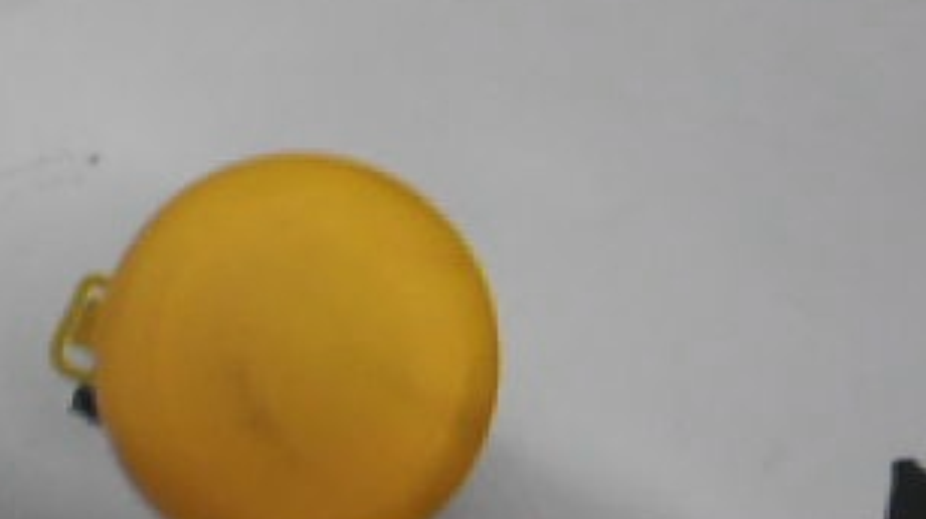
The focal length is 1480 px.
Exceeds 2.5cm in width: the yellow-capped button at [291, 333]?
yes
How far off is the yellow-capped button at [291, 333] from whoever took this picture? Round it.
14cm
